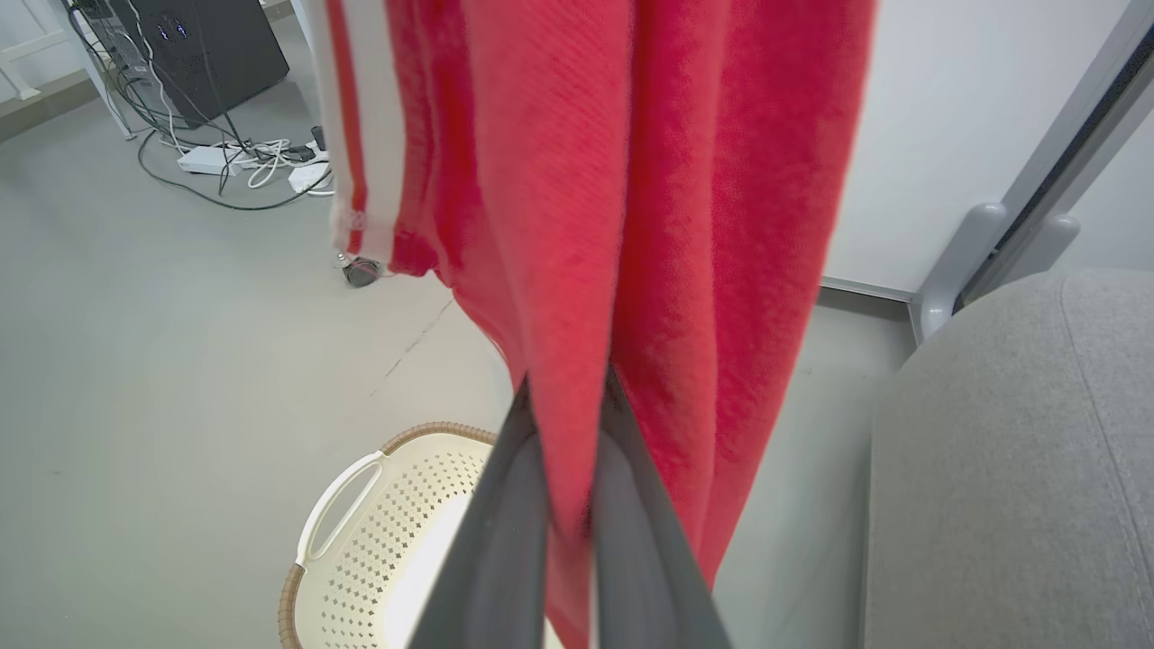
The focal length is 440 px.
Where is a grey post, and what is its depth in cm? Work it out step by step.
Position in the image: (964, 252)
Opposite edges: (913, 333), (999, 202)
Apparent span = sqrt((999 - 913)^2 + (333 - 202)^2) = 157 px
Actual span ≈ 19.9 cm
Distance = focal length * actual span / apparent span = 440 * 19.9 / 157 = 55.8 cm
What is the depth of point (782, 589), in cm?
47.0
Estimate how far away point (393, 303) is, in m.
0.812
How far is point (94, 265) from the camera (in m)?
0.962
